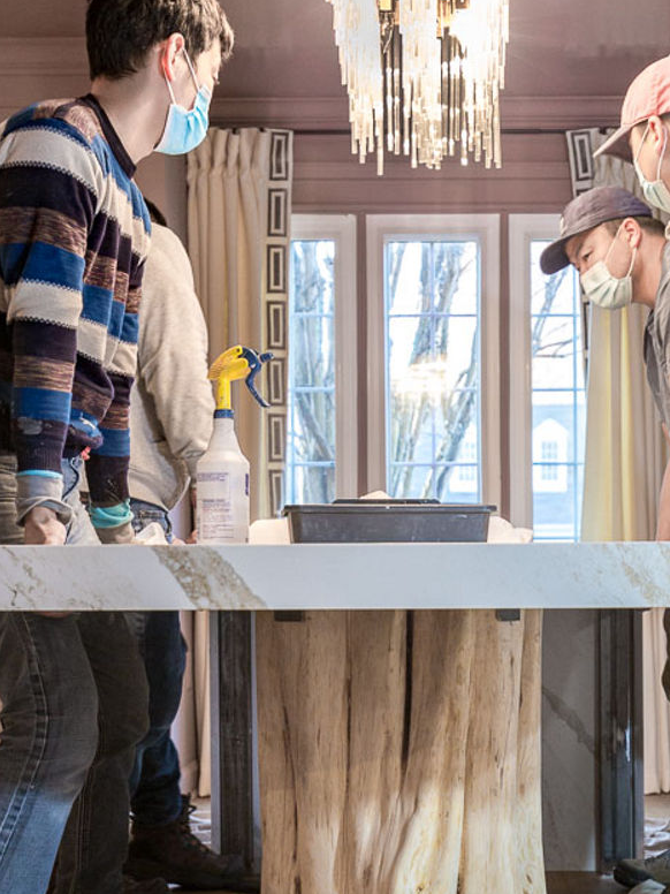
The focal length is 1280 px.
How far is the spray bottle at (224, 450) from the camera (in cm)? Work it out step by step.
Opposite edges: (241, 345), (216, 544)
Physical size ≈ 24.8 cm
Size in pixels = √((241 - 216)² + (544 - 345)²) = 201 px
Depth = focal length · physical size / size in pixels = 1280 · 24.8 / 201 = 157.9 cm
